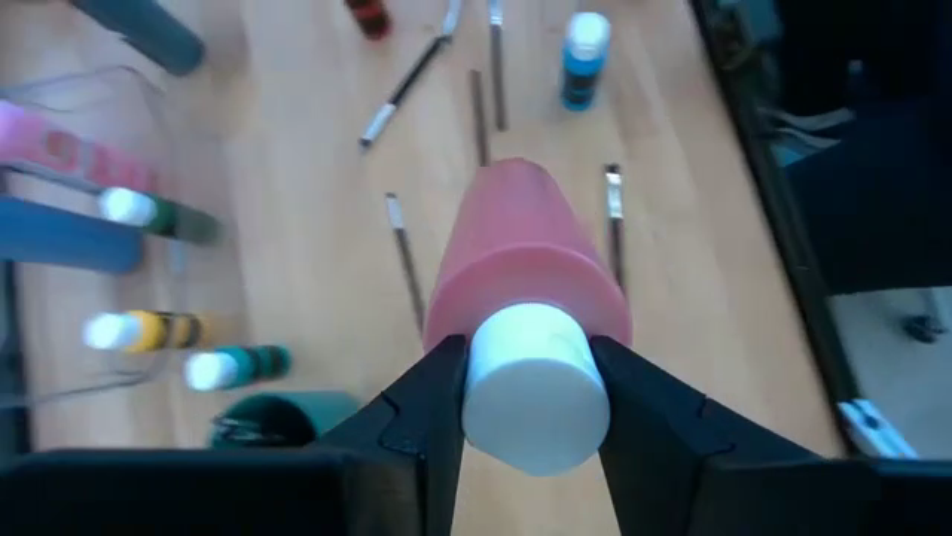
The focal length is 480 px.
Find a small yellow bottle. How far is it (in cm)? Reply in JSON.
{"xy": [134, 332], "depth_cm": 36.7}
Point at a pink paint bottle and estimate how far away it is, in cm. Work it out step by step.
Position in the image: (527, 292)
Edge pixels: (433, 292), (628, 343)
Apparent span = sqrt((628 - 433)**2 + (343 - 292)**2) = 202 px
True span ~ 4.6 cm
Distance = focal length * true span / apparent span = 480 * 4.6 / 202 = 10.9 cm
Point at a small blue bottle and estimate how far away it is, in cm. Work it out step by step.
Position in the image: (589, 27)
Edge pixels: (563, 57), (602, 64)
Apparent span = sqrt((602 - 563)**2 + (64 - 57)**2) = 40 px
True span ~ 3.1 cm
Distance = focal length * true span / apparent span = 480 * 3.1 / 40 = 37.2 cm
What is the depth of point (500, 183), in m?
0.179
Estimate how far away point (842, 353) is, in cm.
39.1
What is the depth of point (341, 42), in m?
0.479
